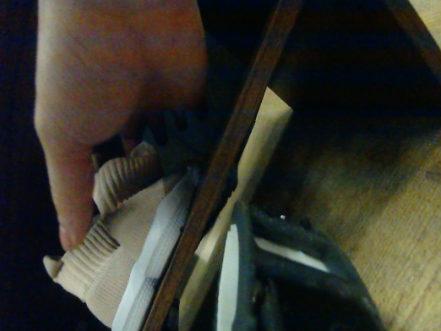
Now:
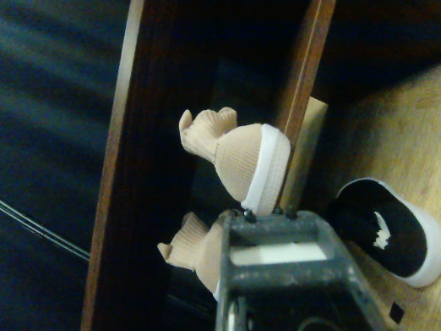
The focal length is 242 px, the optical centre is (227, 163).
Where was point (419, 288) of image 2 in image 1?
out of view
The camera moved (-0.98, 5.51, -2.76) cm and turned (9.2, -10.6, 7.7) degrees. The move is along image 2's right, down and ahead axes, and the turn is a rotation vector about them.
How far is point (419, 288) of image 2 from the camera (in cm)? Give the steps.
Match in image 1: out of view, so can't triangulate
Depth ≈ 15.0 cm
